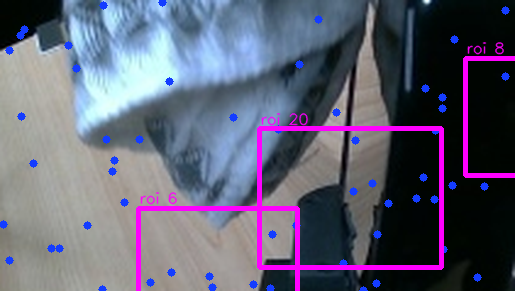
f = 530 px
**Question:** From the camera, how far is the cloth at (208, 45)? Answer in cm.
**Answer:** around 9.3 centimetres

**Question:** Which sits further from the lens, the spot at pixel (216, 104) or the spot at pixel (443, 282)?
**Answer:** the spot at pixel (216, 104)

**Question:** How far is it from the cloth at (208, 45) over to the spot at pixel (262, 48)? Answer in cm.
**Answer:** around 0.9 centimetres

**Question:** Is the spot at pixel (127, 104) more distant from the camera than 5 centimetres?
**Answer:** yep

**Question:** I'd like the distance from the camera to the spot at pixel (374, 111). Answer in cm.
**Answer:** around 31.8 centimetres

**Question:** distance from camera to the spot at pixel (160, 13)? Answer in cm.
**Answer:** around 9.5 centimetres

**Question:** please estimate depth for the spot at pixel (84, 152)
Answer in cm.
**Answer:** around 37.1 centimetres

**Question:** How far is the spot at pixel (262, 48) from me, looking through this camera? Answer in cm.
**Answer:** around 9.2 centimetres

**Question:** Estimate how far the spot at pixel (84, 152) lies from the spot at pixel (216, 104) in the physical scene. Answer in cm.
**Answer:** around 29.0 centimetres

